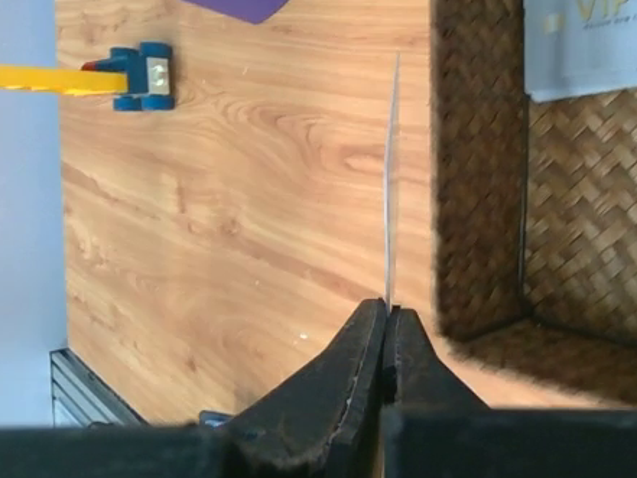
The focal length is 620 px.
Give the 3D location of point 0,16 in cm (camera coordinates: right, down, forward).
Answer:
(-38.7, -27.5, 83.1)

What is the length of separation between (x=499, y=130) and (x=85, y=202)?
0.637m

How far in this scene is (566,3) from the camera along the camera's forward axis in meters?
0.281

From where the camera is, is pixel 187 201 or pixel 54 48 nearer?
pixel 187 201

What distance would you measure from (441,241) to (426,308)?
122 millimetres

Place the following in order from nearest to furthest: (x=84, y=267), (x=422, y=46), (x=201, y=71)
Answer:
(x=422, y=46)
(x=201, y=71)
(x=84, y=267)

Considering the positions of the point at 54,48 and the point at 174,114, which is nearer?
the point at 174,114

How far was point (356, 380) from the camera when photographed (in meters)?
0.096

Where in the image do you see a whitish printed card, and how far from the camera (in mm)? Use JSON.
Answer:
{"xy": [603, 15], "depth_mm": 269}

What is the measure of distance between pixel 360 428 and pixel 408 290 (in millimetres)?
328

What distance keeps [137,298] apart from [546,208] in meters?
0.533

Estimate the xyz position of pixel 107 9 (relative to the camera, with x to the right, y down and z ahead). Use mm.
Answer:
(-221, -246, 702)

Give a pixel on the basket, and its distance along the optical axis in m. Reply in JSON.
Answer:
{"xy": [477, 159], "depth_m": 0.295}

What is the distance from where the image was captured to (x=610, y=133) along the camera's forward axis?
0.283 meters

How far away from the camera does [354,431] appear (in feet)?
0.258

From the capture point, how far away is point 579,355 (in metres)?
0.275

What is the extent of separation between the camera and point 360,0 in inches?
16.02

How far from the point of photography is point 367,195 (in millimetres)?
424

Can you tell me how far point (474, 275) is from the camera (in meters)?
0.300
